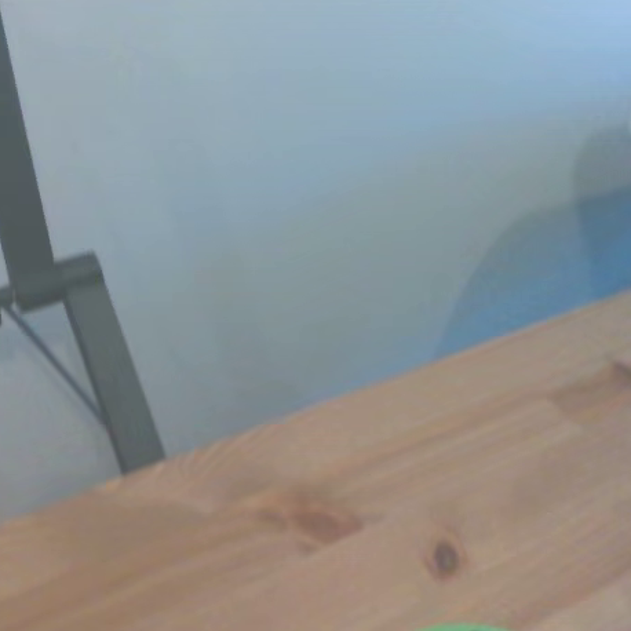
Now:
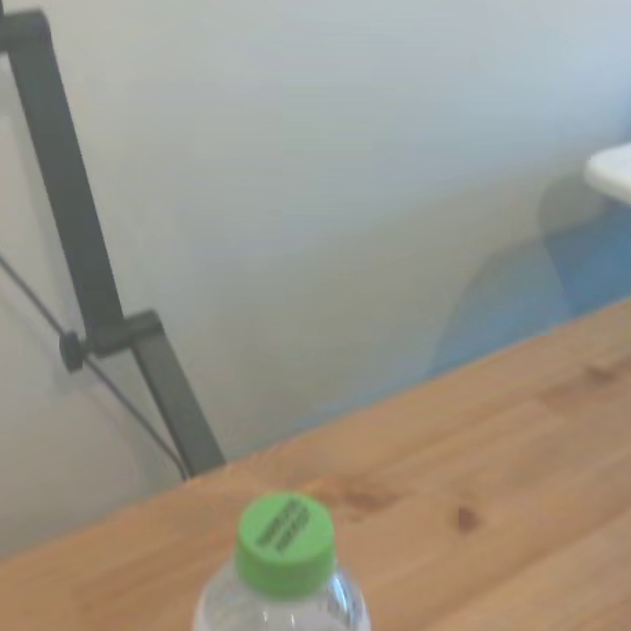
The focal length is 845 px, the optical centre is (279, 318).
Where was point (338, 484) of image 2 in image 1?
[290, 499]
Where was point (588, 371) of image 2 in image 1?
[617, 369]
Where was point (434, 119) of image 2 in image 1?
[457, 56]
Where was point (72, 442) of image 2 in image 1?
[21, 408]
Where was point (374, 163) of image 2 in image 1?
[382, 104]
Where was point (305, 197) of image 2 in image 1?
[299, 141]
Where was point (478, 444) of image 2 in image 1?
[472, 456]
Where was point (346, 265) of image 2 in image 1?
[346, 222]
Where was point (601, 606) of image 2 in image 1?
out of view
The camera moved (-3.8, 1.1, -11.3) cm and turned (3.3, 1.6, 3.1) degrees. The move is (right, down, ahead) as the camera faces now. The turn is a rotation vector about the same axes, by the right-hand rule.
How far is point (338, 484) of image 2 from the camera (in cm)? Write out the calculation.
Match in image 1: (290, 499)
Lens distortion: small
Without the rotation = (290, 499) rotated by (-3.3, -1.6, -3.1) degrees = (278, 550)
Parallax in y = 550 - 484 = 66 px
Pixels from centre = 550 - 318 = 232 px
Depth = (focal length · move down - pixels from centre · move ahead) / parallax = (845 · 1.1 - 232 · (-11.3)) / 66 = (929.5 - (-2621.6)) / 66 = 3551.1 / 66 = 53.8 cm
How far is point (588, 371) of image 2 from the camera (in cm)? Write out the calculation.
Match in image 1: (617, 369)
Lens distortion: small
Without the rotation = (617, 369) rotated by (-3.3, -1.6, -3.1) degrees = (595, 400)
Parallax in y = 400 - 371 = 29 px
Pixels from centre = 400 - 318 = 82 px
Depth = (focal length · move down - pixels from centre · move ahead) / parallax = (845 · 1.1 - 82 · (-11.3)) / 29 = (929.5 - (-926.6)) / 29 = 1856.1 / 29 = 64.0 cm
